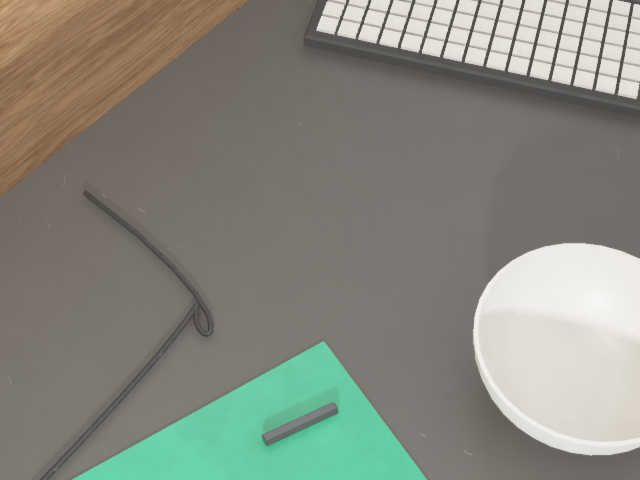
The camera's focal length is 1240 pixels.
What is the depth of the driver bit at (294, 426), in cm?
88.8
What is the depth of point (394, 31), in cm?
109.0
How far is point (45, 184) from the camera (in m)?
1.006
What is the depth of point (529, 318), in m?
0.925
